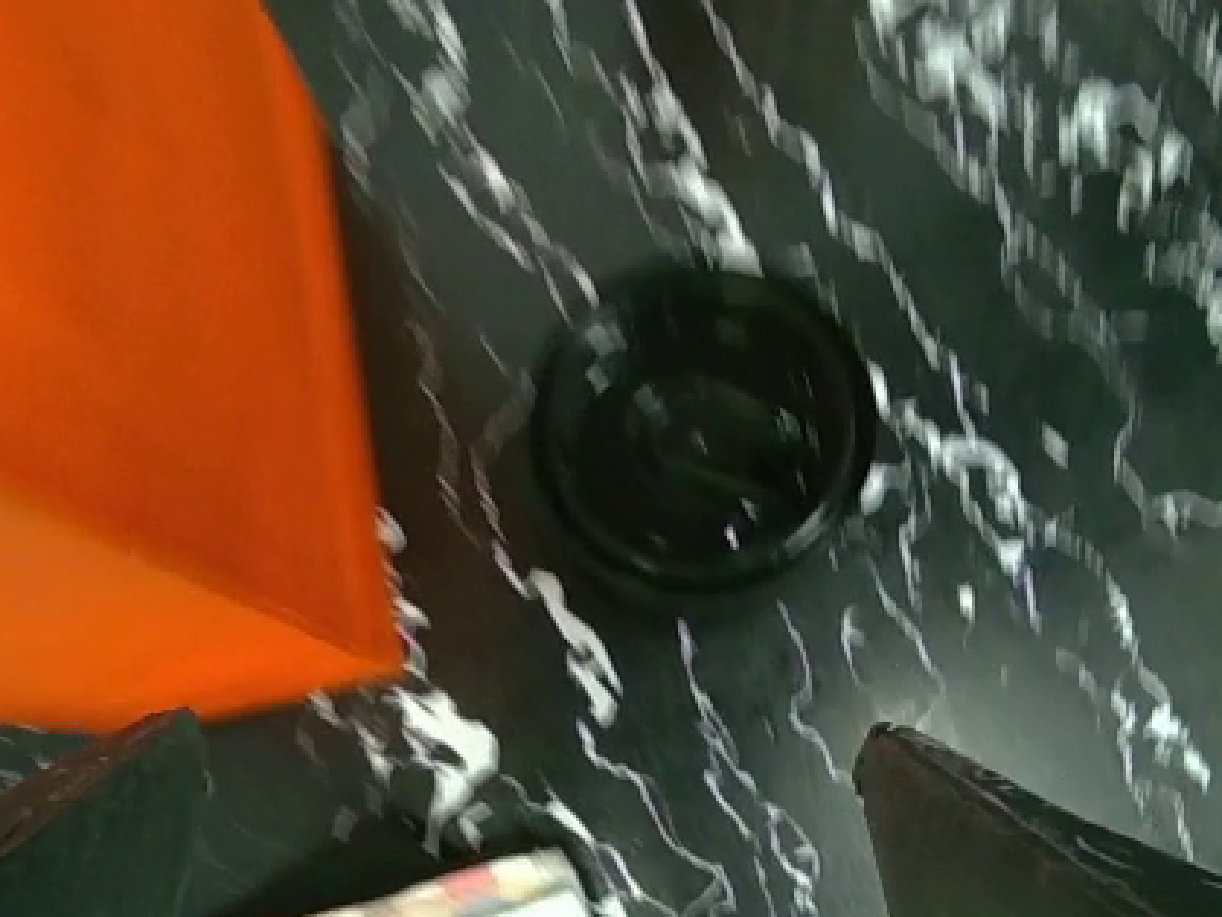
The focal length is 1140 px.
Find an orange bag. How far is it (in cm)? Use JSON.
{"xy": [59, 333], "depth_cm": 16.5}
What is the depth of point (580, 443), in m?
0.297
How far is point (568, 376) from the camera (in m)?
0.295
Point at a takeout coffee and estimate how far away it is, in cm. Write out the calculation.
Pixel: (702, 426)
Endpoints: (534, 456), (868, 389)
Size in the image = sqrt((868 - 534)^2 + (456 - 389)^2) = 341 px
Real size ≈ 8.7 cm
Depth = focal length * real size / size in the image = 1140 * 8.7 / 341 = 29.1 cm
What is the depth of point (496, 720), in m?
0.374
